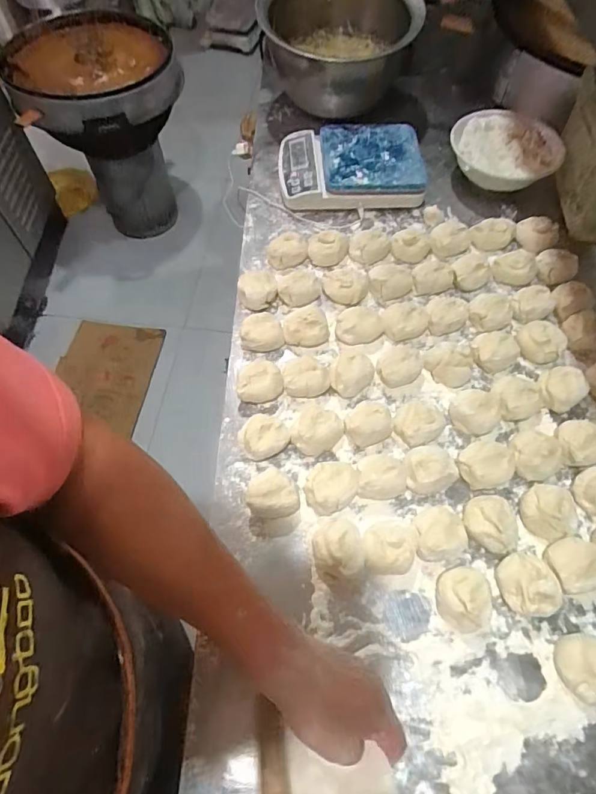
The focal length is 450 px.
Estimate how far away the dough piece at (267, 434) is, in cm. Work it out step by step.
Edge pixels: (238, 437), (290, 437)
True size ≈ 5.8 cm
Size in the image = 290 - 238 = 52 px
Depth = focal length * true size / size in the image = 450 * 5.8 / 52 = 50.2 cm
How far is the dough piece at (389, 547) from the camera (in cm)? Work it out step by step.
Edge pixels: (389, 519), (389, 575)
True size ≈ 5.4 cm
Size in the image = 575 - 519 = 56 px
Depth = focal length * true size / size in the image = 450 * 5.4 / 56 = 43.4 cm
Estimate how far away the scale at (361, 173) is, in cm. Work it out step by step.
Edge pixels: (277, 168), (425, 165)
True size ≈ 22.2 cm
Size in the image = sqrt((425 - 277)^2 + (168 - 165)^2) = 148 px
Depth = focal length * true size / size in the image = 450 * 22.2 / 148 = 67.5 cm
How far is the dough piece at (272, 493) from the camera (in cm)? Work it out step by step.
Edge pixels: (244, 495), (299, 495)
True size ≈ 5.7 cm
Size in the image = 299 - 244 = 55 px
Depth = focal length * true size / size in the image = 450 * 5.7 / 55 = 46.6 cm
